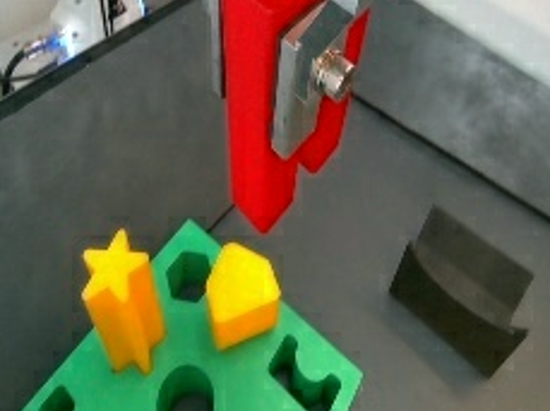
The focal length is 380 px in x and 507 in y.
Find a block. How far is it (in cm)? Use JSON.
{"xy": [243, 294], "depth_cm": 34.4}
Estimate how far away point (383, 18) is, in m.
0.641
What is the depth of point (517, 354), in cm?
41.6
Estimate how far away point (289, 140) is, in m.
0.136
